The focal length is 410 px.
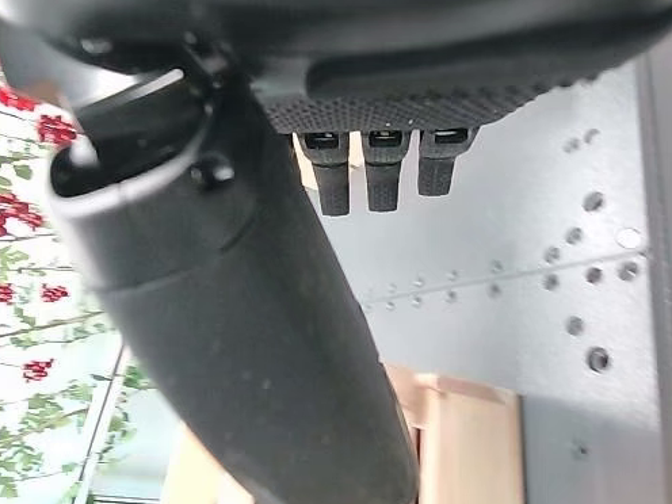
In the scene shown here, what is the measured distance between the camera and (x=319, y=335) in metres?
0.07

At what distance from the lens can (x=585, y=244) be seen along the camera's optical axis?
0.25m

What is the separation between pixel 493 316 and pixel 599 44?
0.27 metres

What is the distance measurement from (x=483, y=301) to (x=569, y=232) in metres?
0.08

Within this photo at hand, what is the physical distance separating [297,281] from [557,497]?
9.31 inches

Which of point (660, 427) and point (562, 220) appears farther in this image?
point (562, 220)

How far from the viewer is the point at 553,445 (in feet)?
0.77

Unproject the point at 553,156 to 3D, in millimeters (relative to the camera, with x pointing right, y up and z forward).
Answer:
(149, 67, 290)

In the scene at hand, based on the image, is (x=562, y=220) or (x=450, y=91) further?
(x=562, y=220)

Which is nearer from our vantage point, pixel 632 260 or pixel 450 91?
pixel 450 91

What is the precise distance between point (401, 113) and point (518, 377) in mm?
238

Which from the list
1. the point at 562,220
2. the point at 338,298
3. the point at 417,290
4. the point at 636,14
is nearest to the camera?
the point at 636,14

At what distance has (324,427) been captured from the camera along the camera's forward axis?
0.07 m

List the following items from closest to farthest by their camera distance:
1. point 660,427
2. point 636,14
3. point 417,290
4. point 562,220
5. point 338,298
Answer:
point 636,14 → point 338,298 → point 660,427 → point 562,220 → point 417,290

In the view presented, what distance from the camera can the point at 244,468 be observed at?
0.07 m

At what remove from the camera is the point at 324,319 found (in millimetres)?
68

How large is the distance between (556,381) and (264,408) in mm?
227

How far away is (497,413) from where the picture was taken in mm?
242

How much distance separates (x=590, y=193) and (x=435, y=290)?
0.477ft

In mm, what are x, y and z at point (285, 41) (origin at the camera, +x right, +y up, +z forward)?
(-6, 25, 49)

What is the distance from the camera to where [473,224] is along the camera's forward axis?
345 mm

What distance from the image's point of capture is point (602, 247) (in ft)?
0.79

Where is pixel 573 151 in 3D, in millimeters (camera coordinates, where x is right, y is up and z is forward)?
(156, 67, 277)
